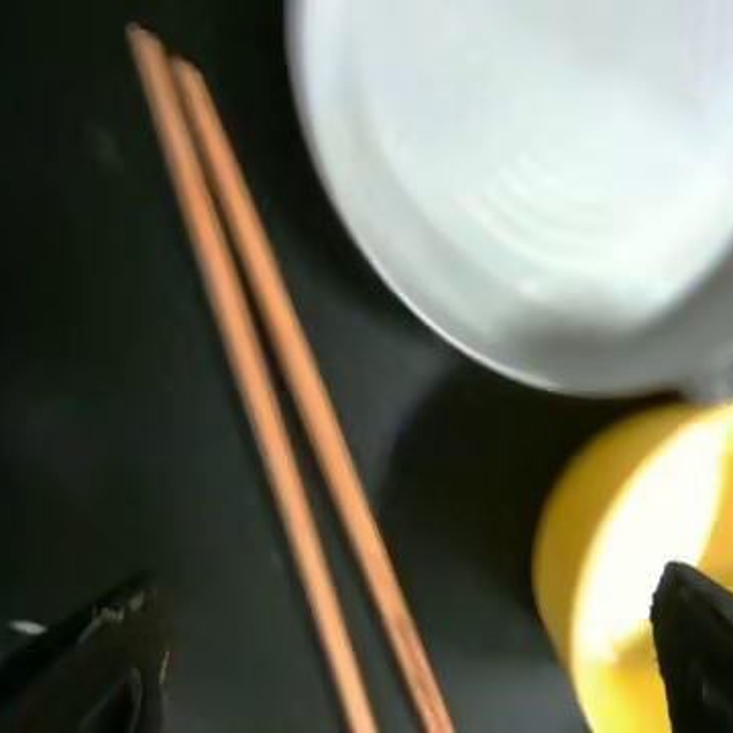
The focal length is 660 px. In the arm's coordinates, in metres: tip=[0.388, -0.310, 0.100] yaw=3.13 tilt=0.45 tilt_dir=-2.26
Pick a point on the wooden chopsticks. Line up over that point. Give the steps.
Wooden chopsticks: pixel (269, 414)
Where the gripper would land: (315, 448)
Offset right in the picture ≈ -0.013 m
Offset up in the picture ≈ 0.010 m
Picture right, in the arm's axes = (cos(yaw), sin(yaw)) = (cos(3.13), sin(3.13)) = (-1.000, 0.012)
Picture up, in the arm's axes = (-sin(yaw), cos(yaw)) = (-0.012, -1.000)
Move = offset right × picture right + offset up × picture up = -0.013 × (-1.000, 0.012) + 0.010 × (-0.012, -1.000) = (0.013, -0.010) m
New position = tip + move = (0.388, -0.310) + (0.013, -0.010) = (0.401, -0.320) m
Distance to move = √(0.013² + (-0.010)²) = 0.016 m
Lined up before moving (within 0.02 m)? 0.016 < 0.02, so yes
